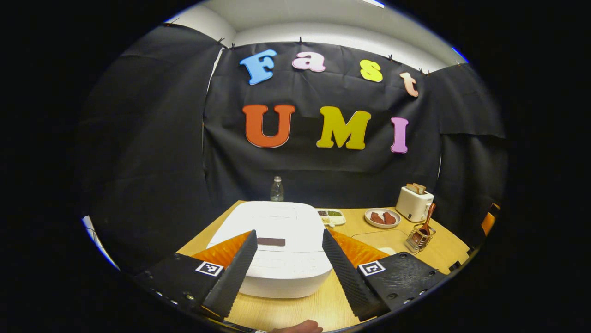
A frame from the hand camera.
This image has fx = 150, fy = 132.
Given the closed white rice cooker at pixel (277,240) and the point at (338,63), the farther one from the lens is the point at (338,63).
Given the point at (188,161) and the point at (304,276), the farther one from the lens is the point at (188,161).
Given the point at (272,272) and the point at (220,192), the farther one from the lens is the point at (220,192).
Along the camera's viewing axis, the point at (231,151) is 860 millimetres out.
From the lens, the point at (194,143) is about 757 millimetres away.
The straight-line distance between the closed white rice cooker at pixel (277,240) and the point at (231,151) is 775 millimetres.
